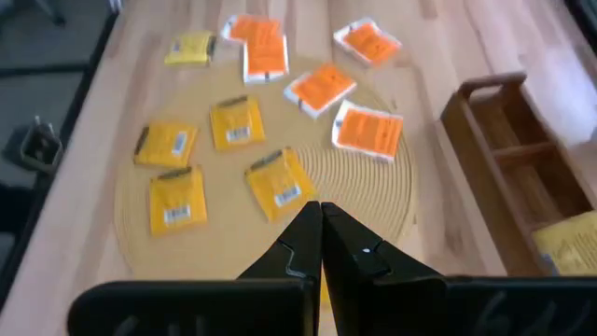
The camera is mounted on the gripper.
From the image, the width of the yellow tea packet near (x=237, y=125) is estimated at 6.5 centimeters.
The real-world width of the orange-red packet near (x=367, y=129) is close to 8.1 centimeters.
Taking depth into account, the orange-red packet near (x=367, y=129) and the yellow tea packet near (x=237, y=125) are 16.8 centimeters apart.
